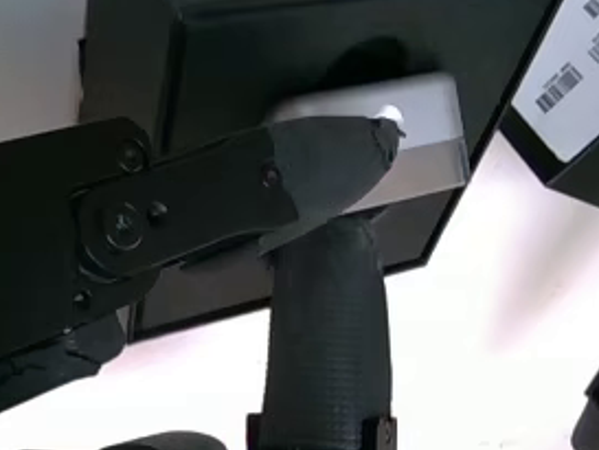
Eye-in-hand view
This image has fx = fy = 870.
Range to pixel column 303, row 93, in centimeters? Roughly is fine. 17 cm
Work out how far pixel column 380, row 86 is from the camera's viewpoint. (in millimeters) 174 mm
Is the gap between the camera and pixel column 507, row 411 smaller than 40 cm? no
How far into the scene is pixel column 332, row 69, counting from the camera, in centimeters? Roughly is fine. 17 cm
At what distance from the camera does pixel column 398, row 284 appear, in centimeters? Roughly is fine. 35 cm
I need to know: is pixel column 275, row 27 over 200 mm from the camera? no
